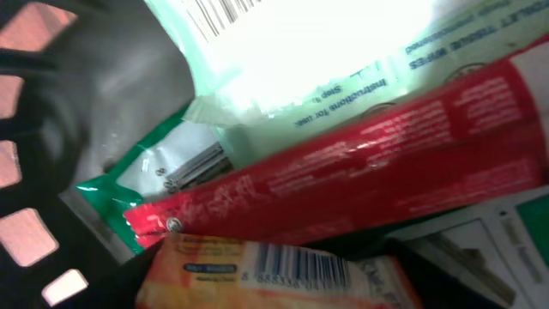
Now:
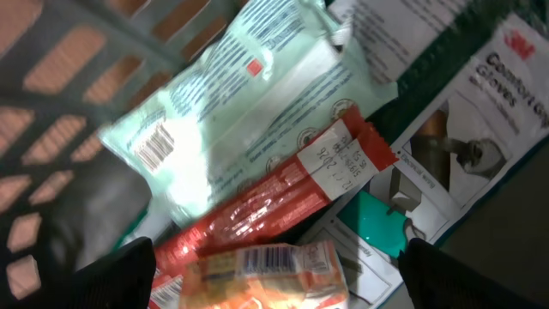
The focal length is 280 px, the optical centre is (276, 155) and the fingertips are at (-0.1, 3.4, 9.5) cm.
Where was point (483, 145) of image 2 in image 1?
out of view
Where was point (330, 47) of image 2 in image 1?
out of view
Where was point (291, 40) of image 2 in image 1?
out of view
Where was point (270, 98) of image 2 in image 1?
out of view
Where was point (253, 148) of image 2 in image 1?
[430, 39]
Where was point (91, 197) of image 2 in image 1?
[104, 72]
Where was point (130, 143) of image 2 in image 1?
out of view
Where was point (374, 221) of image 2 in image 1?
out of view
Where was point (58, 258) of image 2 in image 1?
[52, 149]
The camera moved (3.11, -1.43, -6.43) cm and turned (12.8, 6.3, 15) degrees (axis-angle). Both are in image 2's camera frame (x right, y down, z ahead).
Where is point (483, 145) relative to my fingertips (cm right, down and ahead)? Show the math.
Same point in image 1: out of view, so can't triangulate
Estimated depth ≈ 14.1 cm
Right of the camera ≈ 10.6 cm
Down from the camera ≈ -0.5 cm
Offset = (right, down, depth) - fingertips = (10.6, -0.5, 14.1) - (-0.1, 3.4, 9.5) = (10.7, -3.9, 4.6) cm
Would closing now pinch that exact spot? no
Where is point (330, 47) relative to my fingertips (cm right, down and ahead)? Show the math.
Same point in image 1: out of view, so can't triangulate
Estimated depth ≈ 11.8 cm
Right of the camera = (x - centre x) * depth / focal length = (330 - 276) * 11.8 / 280 = 2.3 cm
Down from the camera = (y - centre y) * depth / focal length = (47 - 155) * 11.8 / 280 = -4.6 cm
Offset = (right, down, depth) - fingertips = (2.3, -4.6, 11.8) - (-0.1, 3.4, 9.5) = (2.4, -8.0, 2.3) cm
Would closing now pinch that exact spot? no
